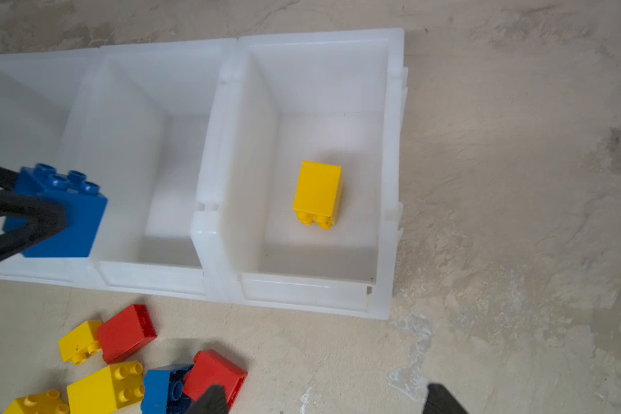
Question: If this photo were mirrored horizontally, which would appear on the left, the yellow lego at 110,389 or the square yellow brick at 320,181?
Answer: The square yellow brick

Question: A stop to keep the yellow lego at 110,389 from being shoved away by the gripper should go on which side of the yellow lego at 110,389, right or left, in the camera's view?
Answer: Left

